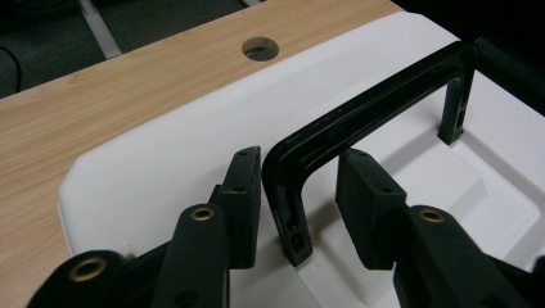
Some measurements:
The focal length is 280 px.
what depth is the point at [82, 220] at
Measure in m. 0.105
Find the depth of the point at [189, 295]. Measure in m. 0.049
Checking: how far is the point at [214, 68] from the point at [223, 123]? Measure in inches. 9.4
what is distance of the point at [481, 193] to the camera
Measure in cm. 12.7
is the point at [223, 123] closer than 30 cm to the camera yes
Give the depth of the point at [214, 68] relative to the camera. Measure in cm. 35.0
